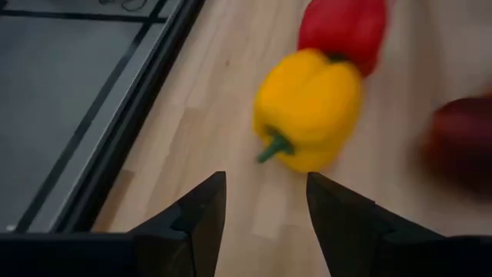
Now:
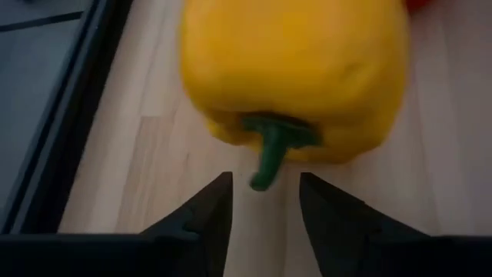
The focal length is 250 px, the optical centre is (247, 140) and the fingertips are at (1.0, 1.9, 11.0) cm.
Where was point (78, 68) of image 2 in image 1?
[154, 69]
